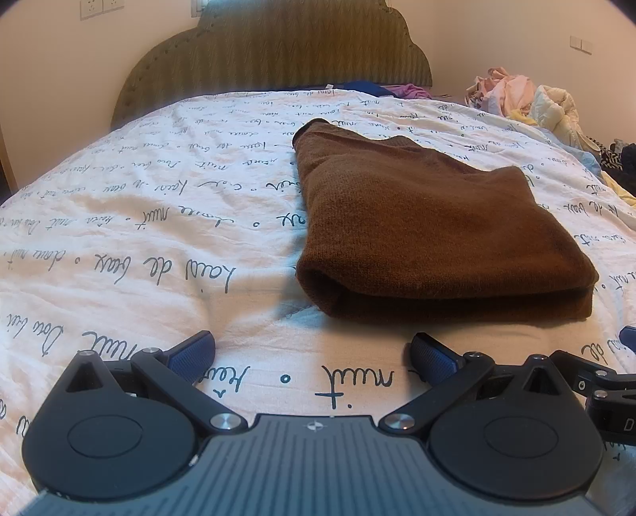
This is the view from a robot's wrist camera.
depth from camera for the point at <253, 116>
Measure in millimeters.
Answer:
Around 484 mm.
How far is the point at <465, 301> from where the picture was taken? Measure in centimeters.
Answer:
Around 15 cm.
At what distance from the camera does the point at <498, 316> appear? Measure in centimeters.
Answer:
Around 15 cm.
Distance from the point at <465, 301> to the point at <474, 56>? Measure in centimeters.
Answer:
Around 224 cm.
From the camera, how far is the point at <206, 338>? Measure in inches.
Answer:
Around 5 in.
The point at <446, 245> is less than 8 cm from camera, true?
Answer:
Nope.
